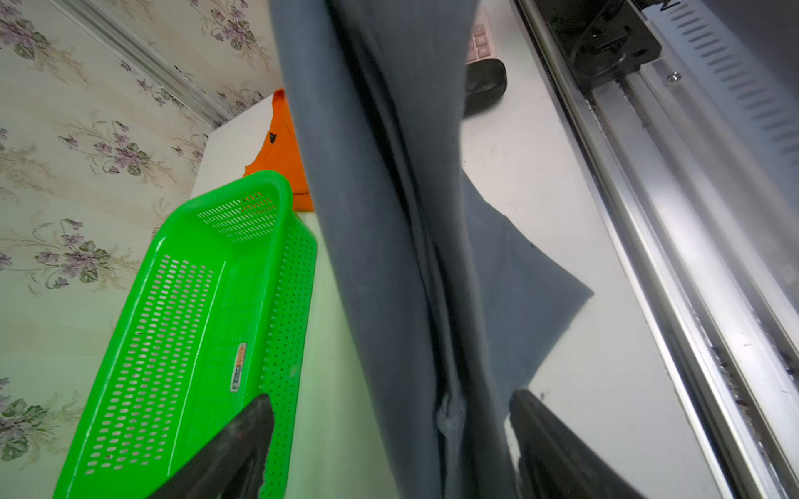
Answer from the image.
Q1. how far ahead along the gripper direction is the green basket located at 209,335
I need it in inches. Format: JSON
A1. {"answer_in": 10}

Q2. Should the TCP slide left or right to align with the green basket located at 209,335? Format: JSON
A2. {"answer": "left"}

